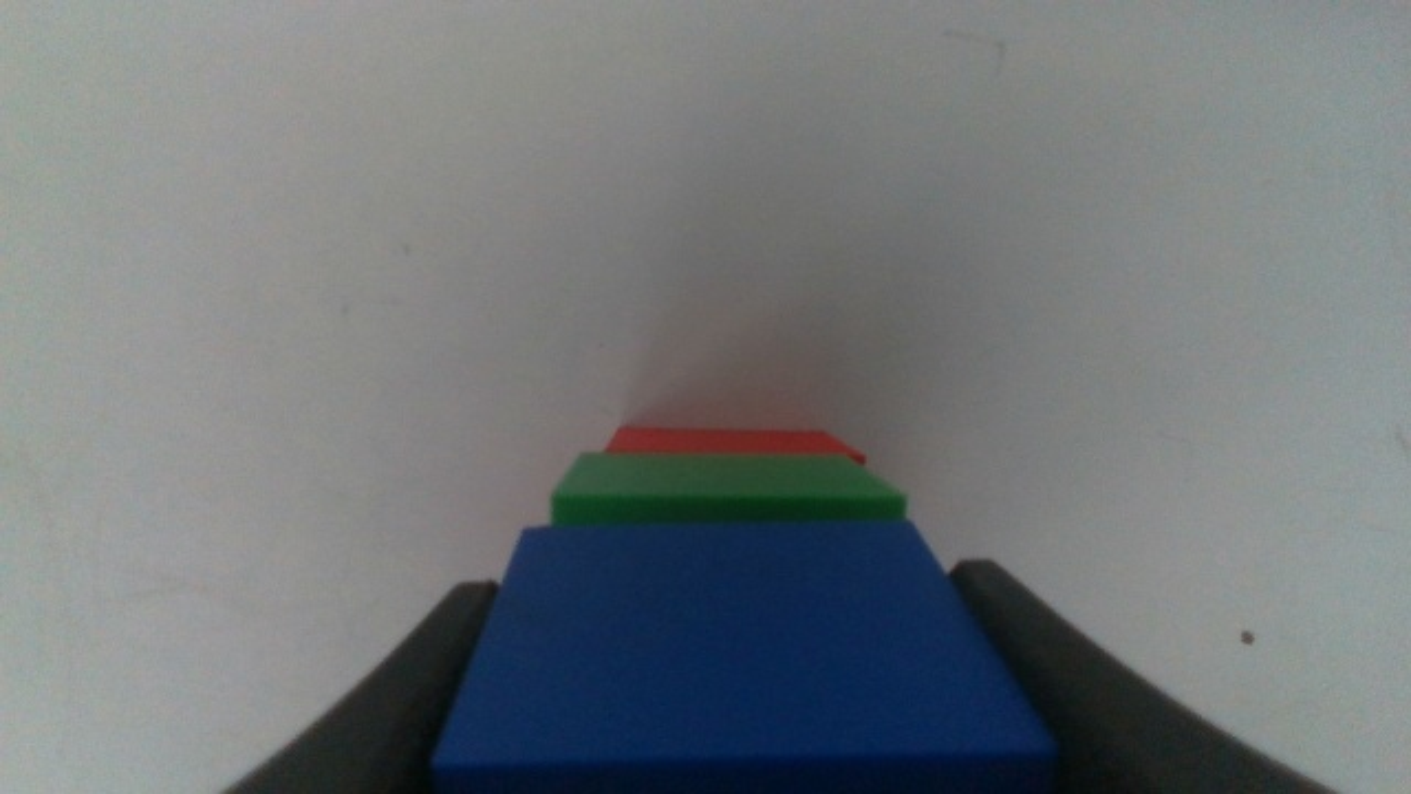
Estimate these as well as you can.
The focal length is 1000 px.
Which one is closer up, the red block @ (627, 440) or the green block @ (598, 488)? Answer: the green block
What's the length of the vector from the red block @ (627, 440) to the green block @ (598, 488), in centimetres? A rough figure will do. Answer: 3 centimeters
